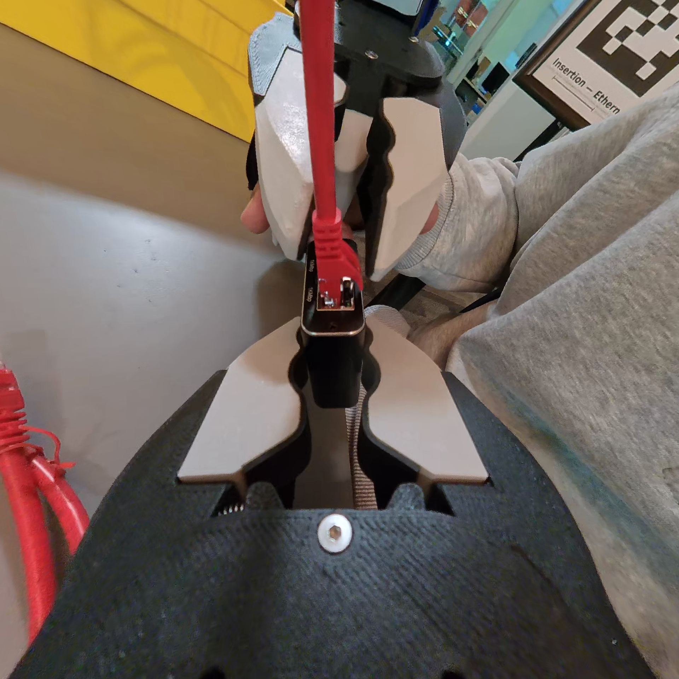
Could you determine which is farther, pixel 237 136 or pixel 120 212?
pixel 237 136

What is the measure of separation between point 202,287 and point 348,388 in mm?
117

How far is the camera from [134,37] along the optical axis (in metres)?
0.202

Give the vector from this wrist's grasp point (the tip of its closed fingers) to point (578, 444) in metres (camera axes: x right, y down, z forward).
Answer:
(0.150, 0.074, 0.033)

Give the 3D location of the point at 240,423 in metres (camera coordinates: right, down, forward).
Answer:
(-0.026, 0.022, 0.075)

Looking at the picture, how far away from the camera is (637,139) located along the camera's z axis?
0.686 ft

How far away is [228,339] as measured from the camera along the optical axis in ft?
0.544

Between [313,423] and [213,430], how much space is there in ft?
0.328

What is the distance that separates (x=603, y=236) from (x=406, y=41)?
7.31 inches

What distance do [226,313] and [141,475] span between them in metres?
0.122

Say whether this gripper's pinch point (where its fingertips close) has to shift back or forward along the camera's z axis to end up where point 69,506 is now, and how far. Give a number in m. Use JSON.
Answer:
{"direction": "back", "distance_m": 0.049}

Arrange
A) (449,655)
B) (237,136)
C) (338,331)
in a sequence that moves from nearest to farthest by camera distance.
(449,655) → (338,331) → (237,136)

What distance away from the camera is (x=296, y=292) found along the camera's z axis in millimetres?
214

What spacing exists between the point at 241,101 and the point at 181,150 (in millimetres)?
74

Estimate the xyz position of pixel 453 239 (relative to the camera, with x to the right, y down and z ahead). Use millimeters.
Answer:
(106, -93, 263)

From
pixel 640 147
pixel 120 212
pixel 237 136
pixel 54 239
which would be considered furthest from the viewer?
pixel 237 136

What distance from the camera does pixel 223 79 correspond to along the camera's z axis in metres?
0.231

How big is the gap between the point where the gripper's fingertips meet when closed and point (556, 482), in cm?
19.4

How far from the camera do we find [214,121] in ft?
0.844

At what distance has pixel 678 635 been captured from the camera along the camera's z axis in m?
0.159

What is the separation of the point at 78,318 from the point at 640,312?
0.995 feet

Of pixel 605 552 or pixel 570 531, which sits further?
pixel 605 552

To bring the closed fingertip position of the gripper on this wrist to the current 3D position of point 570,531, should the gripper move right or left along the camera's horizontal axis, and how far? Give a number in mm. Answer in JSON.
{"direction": "right", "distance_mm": 45}

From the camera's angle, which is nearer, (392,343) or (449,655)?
(449,655)

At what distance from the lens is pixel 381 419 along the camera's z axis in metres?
0.076

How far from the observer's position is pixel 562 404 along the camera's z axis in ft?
0.604

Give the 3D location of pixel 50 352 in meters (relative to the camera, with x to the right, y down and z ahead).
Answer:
(-0.122, 0.006, 0.120)
